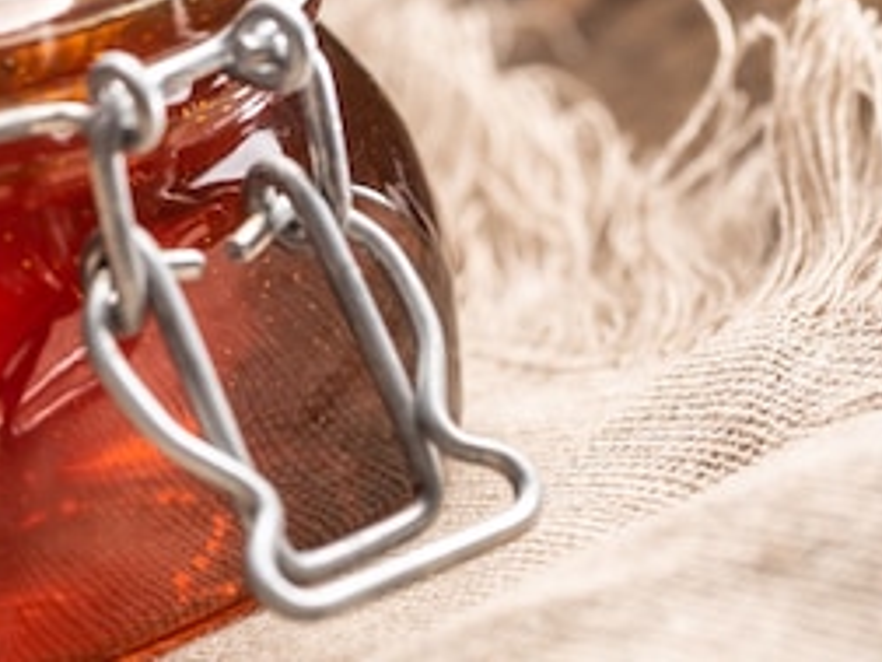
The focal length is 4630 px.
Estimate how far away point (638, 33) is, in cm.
55.6
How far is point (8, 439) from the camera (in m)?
0.41
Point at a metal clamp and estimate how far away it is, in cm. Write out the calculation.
Pixel: (334, 243)
Edge pixels: (166, 61), (397, 586)
Apparent size = sqrt((397 - 166)^2 + (586 - 61)^2) = 574 px
Actual size ≈ 4.9 cm
Depth = focal length * actual size / apparent size = 4630 * 4.9 / 574 = 39.5 cm
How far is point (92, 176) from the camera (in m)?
0.40
